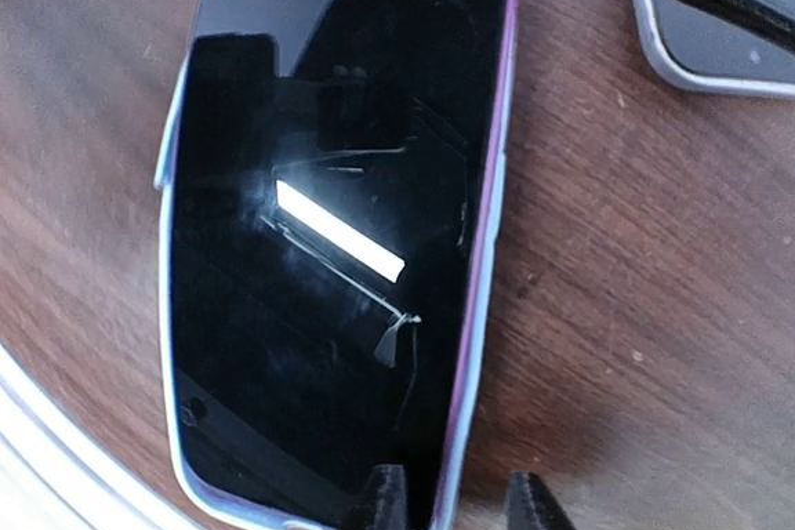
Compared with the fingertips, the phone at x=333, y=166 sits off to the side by 2.5 cm to the left.
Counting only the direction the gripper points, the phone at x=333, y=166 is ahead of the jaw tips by 2.7 cm.
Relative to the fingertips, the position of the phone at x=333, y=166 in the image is higher.
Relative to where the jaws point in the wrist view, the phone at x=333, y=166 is 6.5 cm up.
